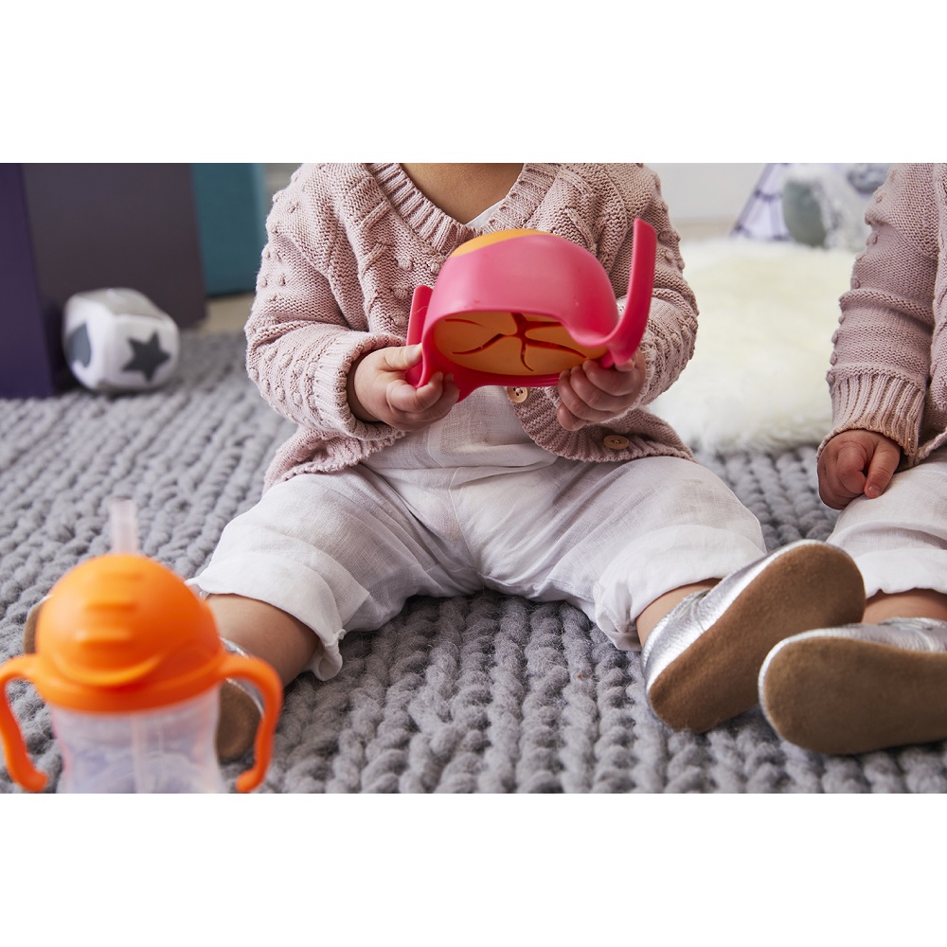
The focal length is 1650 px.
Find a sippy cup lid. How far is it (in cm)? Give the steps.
Location: (124, 638)
Opposite edges: (37, 638), (219, 638)
Size in the image = 219 - 37 = 182 px
Actual size ~ 7.6 cm
Distance from the camera = focal length * actual size / size in the image = 1650 * 7.6 / 182 = 68.9 cm
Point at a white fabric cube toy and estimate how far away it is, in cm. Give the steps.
Location: (118, 340)
Opposite edges: (62, 317), (176, 364)
Size in the image = sqrt((176 - 62)**2 + (364 - 317)**2) = 123 px
Actual size ~ 10.4 cm
Distance from the camera = focal length * actual size / size in the image = 1650 * 10.4 / 123 = 139.5 cm
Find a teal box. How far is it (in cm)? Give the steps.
Location: (230, 224)
Opposite edges: (229, 164), (230, 294)
Size in the image = sqrt((230 - 229)**2 + (294 - 164)**2) = 130 px
Actual size ~ 14.6 cm
Distance from the camera = focal length * actual size / size in the image = 1650 * 14.6 / 130 = 185.3 cm
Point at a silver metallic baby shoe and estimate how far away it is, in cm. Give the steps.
Location: (743, 631)
Opposite edges: (651, 701), (848, 555)
Size in the image = sqrt((848 - 651)**2 + (701 - 555)**2) = 245 px
Actual size ~ 11.8 cm
Distance from the camera = focal length * actual size / size in the image = 1650 * 11.8 / 245 = 79.5 cm
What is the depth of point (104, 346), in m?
1.380
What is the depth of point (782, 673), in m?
0.767
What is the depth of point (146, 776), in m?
0.742
